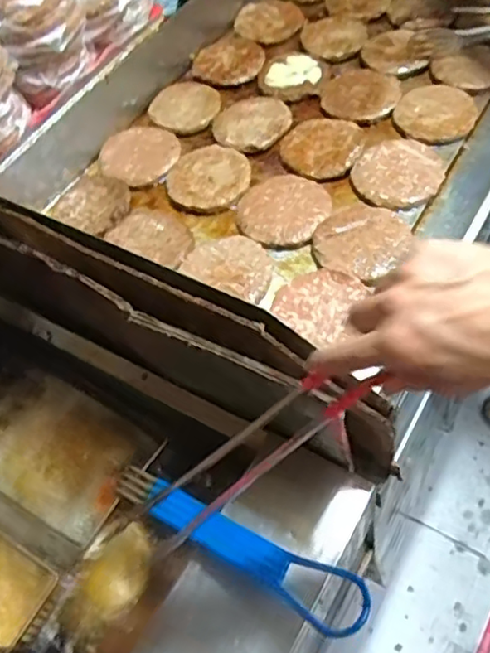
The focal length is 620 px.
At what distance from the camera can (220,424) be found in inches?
25.64

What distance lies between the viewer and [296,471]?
2.016 feet

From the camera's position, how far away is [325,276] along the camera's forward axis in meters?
0.617

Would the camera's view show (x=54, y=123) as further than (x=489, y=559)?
No

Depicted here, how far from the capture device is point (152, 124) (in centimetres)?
78.1

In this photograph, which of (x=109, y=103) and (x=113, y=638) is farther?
(x=109, y=103)

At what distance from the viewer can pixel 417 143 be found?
68.7 centimetres

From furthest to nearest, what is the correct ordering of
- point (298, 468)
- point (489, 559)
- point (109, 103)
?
1. point (489, 559)
2. point (109, 103)
3. point (298, 468)

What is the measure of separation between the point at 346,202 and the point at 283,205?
70 millimetres

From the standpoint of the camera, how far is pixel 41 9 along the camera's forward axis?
2.141 feet

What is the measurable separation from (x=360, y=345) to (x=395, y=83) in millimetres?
518

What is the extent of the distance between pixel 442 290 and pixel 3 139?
532mm

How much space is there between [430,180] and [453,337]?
383mm

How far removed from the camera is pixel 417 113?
711 mm

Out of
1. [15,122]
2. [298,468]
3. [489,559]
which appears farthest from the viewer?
[489,559]

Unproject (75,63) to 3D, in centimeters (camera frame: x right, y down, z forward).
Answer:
(-18.7, -29.7, 71.4)

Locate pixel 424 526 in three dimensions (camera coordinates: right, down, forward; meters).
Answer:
(0.384, 0.421, 1.302)

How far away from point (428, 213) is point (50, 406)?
1.626 feet

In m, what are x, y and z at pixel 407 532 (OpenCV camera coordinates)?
(0.345, 0.430, 1.298)

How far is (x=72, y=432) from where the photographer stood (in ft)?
2.487

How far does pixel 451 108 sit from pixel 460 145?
1.97 inches

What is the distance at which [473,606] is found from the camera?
3.976 feet

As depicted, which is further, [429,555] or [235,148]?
[429,555]
